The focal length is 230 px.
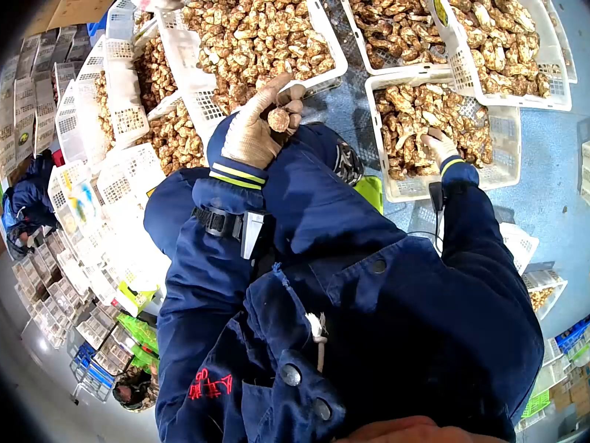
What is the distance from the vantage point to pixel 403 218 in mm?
789

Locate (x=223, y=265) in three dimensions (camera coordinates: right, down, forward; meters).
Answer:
(-0.099, 0.060, 0.294)

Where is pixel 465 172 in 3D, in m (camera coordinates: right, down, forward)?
(0.357, -0.105, 0.367)

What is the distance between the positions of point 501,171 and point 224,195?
0.82m

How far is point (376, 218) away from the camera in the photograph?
0.37m

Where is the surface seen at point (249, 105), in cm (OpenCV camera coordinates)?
(-6.0, -14.7, 25.8)

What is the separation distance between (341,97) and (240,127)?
20.19 inches

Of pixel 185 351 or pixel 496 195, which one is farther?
pixel 496 195

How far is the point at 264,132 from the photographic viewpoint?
0.29m

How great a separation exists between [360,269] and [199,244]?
8.11 inches

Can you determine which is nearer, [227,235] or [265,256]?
[227,235]

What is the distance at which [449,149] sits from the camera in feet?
1.43

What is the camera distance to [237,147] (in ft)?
0.90

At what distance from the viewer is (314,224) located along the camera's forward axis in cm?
34.5

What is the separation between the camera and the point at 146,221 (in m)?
0.40

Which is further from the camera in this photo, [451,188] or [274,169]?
[451,188]

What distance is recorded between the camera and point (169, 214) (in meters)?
0.37

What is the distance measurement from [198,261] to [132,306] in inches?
71.11

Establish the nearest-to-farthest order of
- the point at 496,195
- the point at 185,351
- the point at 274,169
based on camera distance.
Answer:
the point at 185,351
the point at 274,169
the point at 496,195

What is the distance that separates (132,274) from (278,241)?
3.996ft

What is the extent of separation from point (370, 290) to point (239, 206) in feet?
0.62

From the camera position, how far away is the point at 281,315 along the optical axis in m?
0.20

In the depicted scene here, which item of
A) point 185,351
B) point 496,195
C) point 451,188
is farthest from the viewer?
point 496,195
